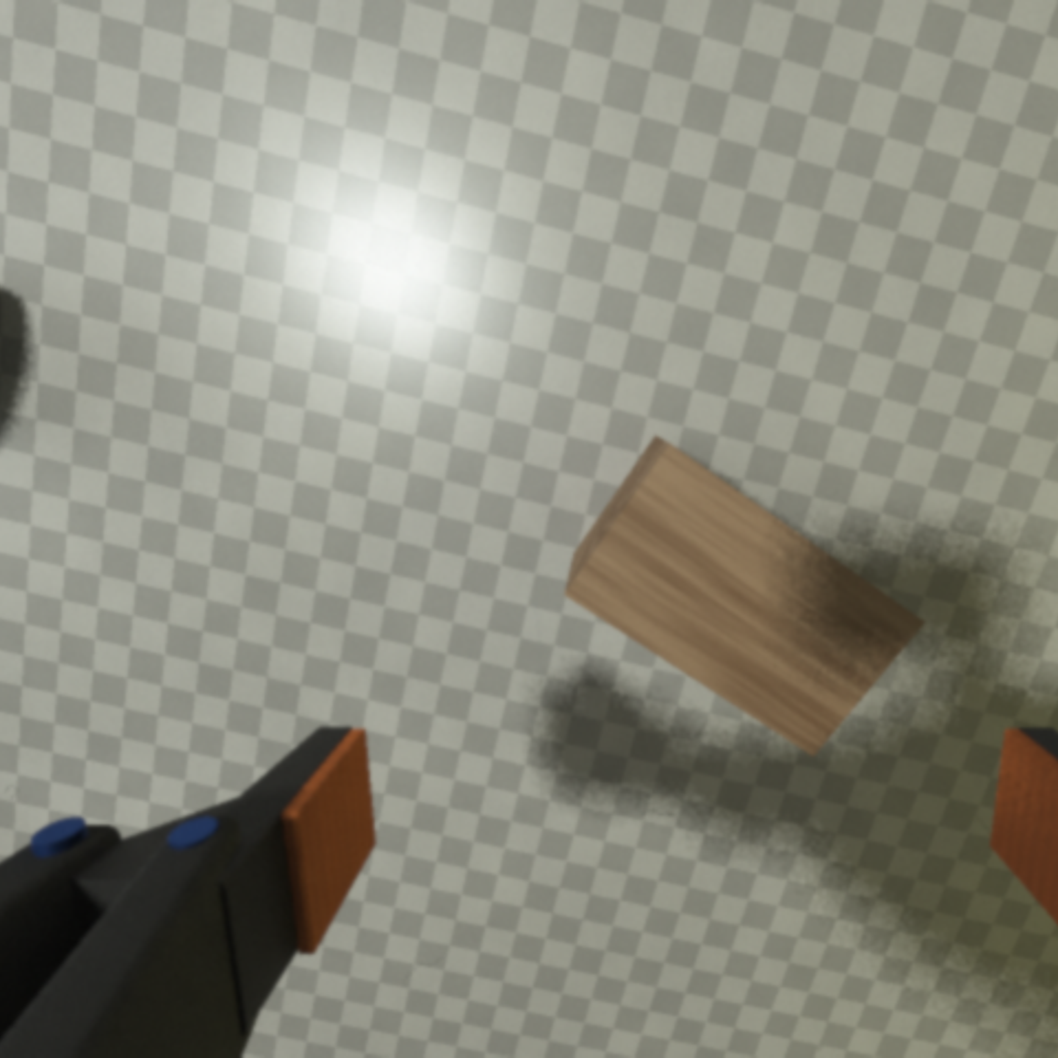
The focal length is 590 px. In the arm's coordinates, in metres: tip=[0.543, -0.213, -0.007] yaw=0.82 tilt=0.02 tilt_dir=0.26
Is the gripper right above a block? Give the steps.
Block: at (737, 598)
Spot straight below the gripper: (645, 603)
Error right in the picture ≈ 0.019 m
Error up in the picture ≈ 0.015 m
Picture right, in the arm's axes = (cos(yaw), sin(yaw)) = (cos(0.82), sin(0.82)) = (0.682, 0.731)
Picture up, in the arm's axes = (-sin(yaw), cos(yaw)) = (-0.731, 0.682)
Move = error right × picture right + error up × picture up = 0.019 × (0.682, 0.731) + 0.015 × (-0.731, 0.682) = (0.002, 0.024) m
Goal = tip + move = (0.543, -0.213) + (0.002, 0.024) = (0.545, -0.189) m
Distance to move = √(0.002² + 0.024²) = 0.024 m
Lined up (within 0.02 m)? 0.024 ≥ 0.02, so no
